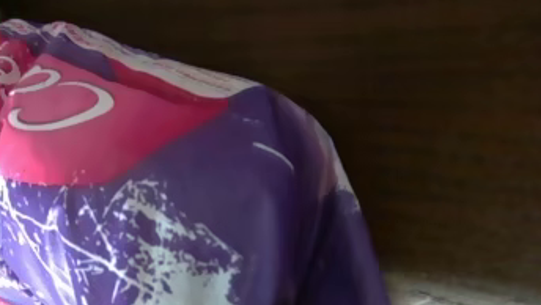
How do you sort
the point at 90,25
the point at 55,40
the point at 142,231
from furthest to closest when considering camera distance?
the point at 90,25
the point at 55,40
the point at 142,231

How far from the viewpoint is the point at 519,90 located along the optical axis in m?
0.08

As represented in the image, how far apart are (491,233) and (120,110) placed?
6.1 centimetres

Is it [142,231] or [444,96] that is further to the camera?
[444,96]

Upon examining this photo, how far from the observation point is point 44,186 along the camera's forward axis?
65mm

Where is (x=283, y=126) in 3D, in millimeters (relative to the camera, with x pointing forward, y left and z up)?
(72, -1, 3)

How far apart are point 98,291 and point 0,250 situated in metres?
0.02

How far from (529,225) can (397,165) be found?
0.83 inches

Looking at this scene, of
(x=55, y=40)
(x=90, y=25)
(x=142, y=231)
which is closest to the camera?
(x=142, y=231)

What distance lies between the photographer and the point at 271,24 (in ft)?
0.31

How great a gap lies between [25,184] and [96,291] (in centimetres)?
1.8

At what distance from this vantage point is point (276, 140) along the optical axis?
2.74 inches

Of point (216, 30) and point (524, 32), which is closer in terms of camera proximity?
point (524, 32)

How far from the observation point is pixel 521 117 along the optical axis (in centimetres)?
8.1

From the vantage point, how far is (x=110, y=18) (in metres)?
0.11

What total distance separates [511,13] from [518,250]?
36mm

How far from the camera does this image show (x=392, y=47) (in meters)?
0.09

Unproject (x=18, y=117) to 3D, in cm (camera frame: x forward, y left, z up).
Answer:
(7.1, 3.7, 0.6)

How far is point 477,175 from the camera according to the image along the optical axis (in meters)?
0.09

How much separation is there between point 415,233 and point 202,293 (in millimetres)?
45

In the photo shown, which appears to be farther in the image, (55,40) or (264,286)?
(55,40)

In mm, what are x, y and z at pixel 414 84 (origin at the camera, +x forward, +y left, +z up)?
(87, -22, 10)

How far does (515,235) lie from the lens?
8.6 cm
